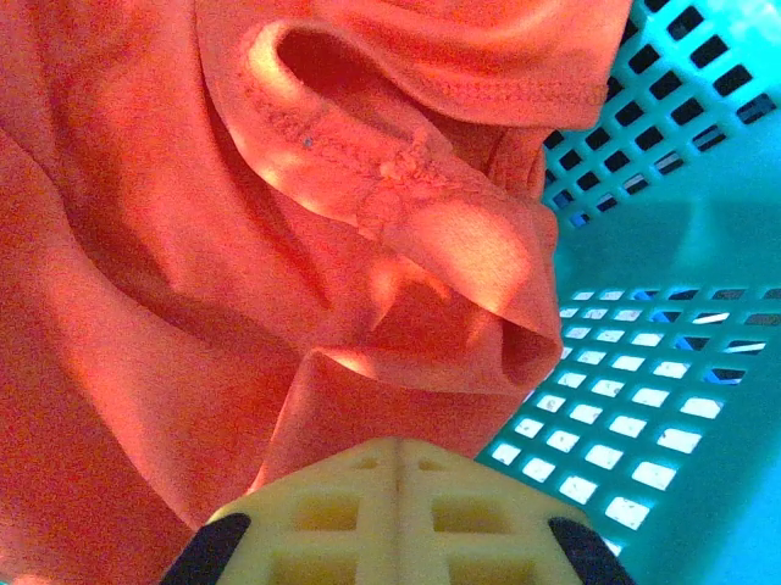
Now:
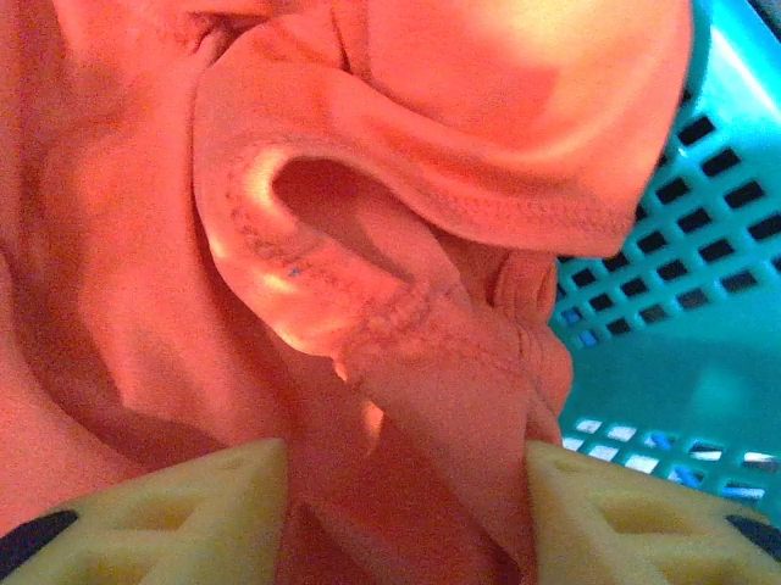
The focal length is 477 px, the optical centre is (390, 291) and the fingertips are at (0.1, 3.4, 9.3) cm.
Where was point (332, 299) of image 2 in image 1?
[344, 163]
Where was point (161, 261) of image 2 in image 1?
[187, 163]
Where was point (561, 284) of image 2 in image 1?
[551, 169]
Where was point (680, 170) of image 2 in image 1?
[649, 37]
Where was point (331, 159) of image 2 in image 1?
[327, 33]
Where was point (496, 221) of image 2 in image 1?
[477, 101]
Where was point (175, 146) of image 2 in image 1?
[183, 62]
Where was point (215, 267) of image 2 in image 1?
[237, 158]
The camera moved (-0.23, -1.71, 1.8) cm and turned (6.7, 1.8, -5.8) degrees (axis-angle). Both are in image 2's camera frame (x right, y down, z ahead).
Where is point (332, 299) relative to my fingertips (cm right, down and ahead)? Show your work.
Same point in image 1: (344, 163)
Lens distortion: small
Without the rotation = (344, 163) rotated by (-6.7, -1.8, 5.8) degrees = (340, 216)
Disparity in y = 216 - 299 = -83 px
Pixels from centre = 216 - 291 = -75 px
Depth = (focal length * move down - pixels from centre * move ahead) / disparity = (477 * (-1.71) - (-75) * 1.8) / (-83) = (-815.67 - (-135)) / (-83) = -680.67 / (-83) = 8.2 cm
Right of the camera = (x - centre x) * depth / focal length = (332 - 390) * 8.2 / 477 = -1.0 cm
Down from the camera = (y - centre y) * depth / focal length = (299 - 291) * 8.2 / 477 = 0.1 cm
Offset = (right, down, depth) - fingertips = (-1.0, 0.1, 8.2) - (0.1, 3.4, 9.3) = (-1.1, -3.3, -1.1) cm
Between the fingers? no
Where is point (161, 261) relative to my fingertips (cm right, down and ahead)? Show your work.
Same point in image 1: (187, 163)
Lens distortion: small
Without the rotation = (187, 163) rotated by (-6.7, -1.8, 5.8) degrees = (186, 200)
Disparity in y = 200 - 261 = -61 px
Pixels from centre = 200 - 291 = -91 px
Depth = (focal length * move down - pixels from centre * move ahead) / disparity = (477 * (-1.71) - (-91) * 1.8) / (-61) = (-815.67 - (-163.8)) / (-61) = -651.87 / (-61) = 10.7 cm
Right of the camera = (x - centre x) * depth / focal length = (161 - 390) * 10.7 / 477 = -5.1 cm
Down from the camera = (y - centre y) * depth / focal length = (261 - 291) * 10.7 / 477 = -0.7 cm
Offset = (right, down, depth) - fingertips = (-5.1, -0.7, 10.7) - (0.1, 3.4, 9.3) = (-5.2, -4.1, 1.4) cm
Between the fingers? no
